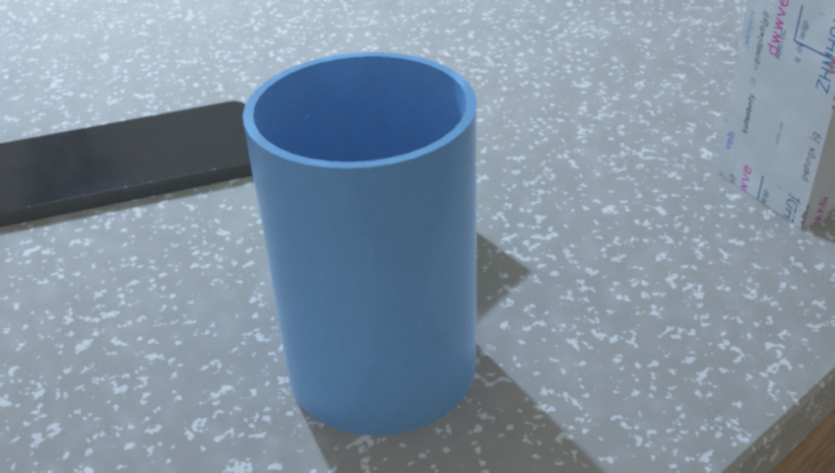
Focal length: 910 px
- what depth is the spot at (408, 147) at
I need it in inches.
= 13
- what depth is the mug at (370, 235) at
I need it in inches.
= 11
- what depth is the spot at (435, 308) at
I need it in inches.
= 12
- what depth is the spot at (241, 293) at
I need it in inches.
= 15
